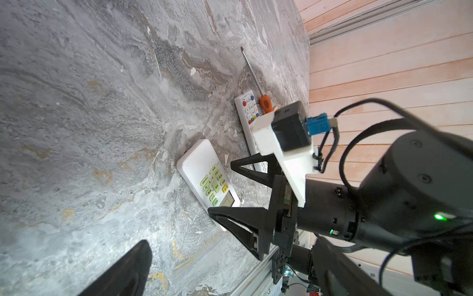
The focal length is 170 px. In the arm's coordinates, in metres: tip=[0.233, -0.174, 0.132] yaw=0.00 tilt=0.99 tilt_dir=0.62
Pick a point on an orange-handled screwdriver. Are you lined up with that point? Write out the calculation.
Orange-handled screwdriver: at (265, 102)
Where the gripper would land if it went straight down: (136, 210)
Gap right in the picture ≈ 0.247 m
Gap up in the picture ≈ 0.162 m
Picture right, in the arm's axes = (cos(yaw), sin(yaw)) = (cos(0.00), sin(0.00)) = (1.000, 0.000)
Picture up, in the arm's axes = (-sin(yaw), cos(yaw)) = (0.000, 1.000)
Move = gap right × picture right + gap up × picture up = 0.247 × (1.000, 0.000) + 0.162 × (0.000, 1.000) = (0.247, 0.162) m
New position = tip + move = (0.233, -0.174) + (0.247, 0.162) = (0.480, -0.012) m
Distance to move = √(0.247² + 0.162²) = 0.295 m
Lined up (within 0.02 m)? 0.295 ≥ 0.02, so no
